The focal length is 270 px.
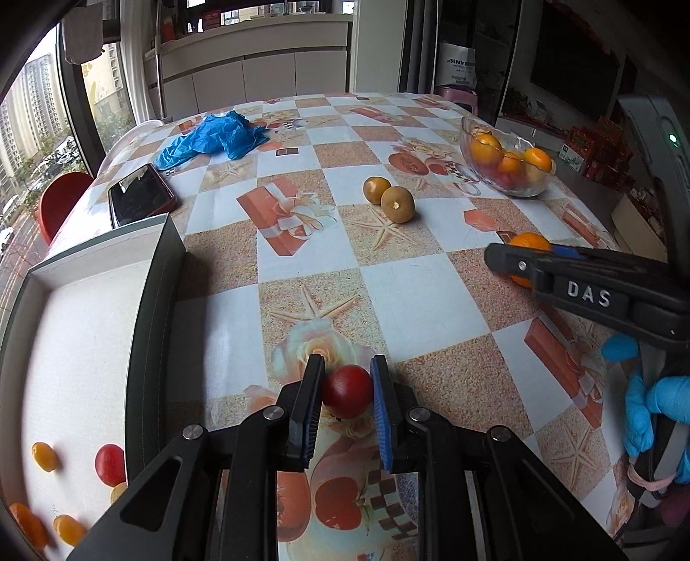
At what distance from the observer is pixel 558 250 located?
0.458 ft

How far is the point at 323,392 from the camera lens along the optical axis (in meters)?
0.107

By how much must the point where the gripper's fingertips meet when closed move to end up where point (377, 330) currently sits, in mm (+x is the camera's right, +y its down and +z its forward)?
(16, -16, 12)

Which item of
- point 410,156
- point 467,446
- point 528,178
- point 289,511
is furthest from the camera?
point 410,156

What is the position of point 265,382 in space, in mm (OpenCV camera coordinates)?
(-41, 43, 122)

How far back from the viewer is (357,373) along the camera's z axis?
109 mm

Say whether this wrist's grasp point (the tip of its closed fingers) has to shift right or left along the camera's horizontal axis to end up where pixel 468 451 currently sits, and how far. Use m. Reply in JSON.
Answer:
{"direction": "right", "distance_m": 0.037}

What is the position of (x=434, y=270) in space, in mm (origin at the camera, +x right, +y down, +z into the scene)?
(57, -17, 169)

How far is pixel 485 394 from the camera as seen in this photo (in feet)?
0.397

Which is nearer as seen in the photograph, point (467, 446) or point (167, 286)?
point (467, 446)

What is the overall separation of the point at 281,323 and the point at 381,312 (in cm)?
5.6

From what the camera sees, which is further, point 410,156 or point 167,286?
point 410,156

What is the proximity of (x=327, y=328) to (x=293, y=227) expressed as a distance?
0.283ft

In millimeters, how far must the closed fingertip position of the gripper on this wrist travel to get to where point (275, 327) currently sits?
44

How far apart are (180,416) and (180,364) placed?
3.0 centimetres

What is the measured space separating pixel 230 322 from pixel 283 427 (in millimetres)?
84

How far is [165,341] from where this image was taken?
125 mm

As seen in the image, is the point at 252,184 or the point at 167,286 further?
the point at 252,184

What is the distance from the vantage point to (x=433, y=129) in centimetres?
34.4

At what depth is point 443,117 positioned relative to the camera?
39.6 cm

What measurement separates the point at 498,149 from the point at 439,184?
0.073 metres

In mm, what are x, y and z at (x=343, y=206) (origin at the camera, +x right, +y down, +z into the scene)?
(-4, -71, 204)

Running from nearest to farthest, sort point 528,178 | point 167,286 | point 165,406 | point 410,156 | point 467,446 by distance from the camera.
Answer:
point 467,446
point 165,406
point 167,286
point 528,178
point 410,156

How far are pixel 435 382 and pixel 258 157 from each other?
27.9 cm

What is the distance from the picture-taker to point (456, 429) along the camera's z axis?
0.244ft

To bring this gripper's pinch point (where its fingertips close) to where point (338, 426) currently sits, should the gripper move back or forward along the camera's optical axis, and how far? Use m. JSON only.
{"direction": "back", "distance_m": 0.018}

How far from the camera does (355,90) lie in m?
1.151
